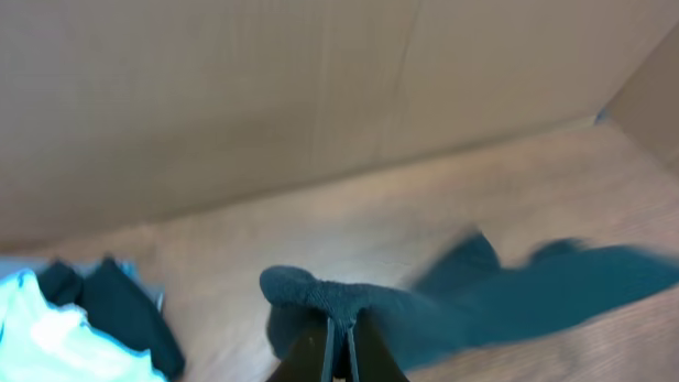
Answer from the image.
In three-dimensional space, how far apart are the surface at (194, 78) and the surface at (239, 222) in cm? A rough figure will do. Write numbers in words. twenty-nine centimetres
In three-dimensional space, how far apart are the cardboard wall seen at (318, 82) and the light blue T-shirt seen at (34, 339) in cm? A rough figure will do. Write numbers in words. forty-five centimetres
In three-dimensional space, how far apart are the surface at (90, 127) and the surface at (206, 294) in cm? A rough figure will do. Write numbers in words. twenty-nine centimetres
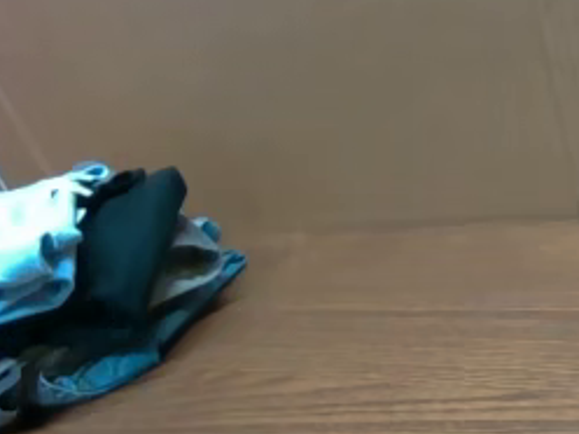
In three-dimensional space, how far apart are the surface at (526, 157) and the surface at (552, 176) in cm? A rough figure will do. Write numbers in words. three centimetres
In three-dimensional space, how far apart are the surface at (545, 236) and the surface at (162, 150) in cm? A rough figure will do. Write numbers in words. forty-five centimetres
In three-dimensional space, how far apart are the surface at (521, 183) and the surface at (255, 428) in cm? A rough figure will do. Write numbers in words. thirty-two centimetres
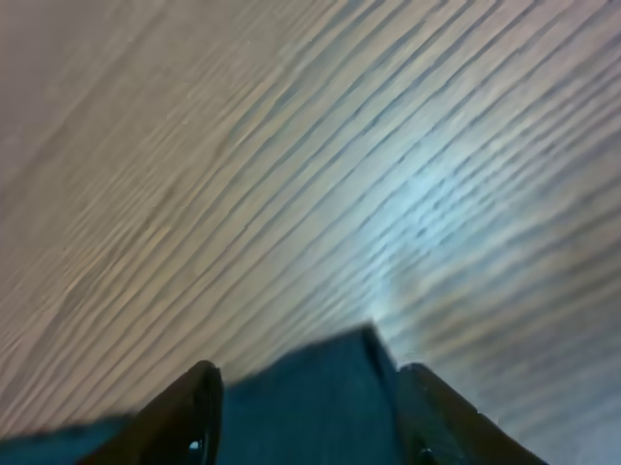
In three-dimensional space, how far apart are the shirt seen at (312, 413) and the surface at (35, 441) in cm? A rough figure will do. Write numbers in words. twenty-two centimetres
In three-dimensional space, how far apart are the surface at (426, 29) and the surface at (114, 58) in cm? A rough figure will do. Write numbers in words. eighteen centimetres
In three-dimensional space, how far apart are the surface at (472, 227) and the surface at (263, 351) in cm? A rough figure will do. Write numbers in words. twelve centimetres
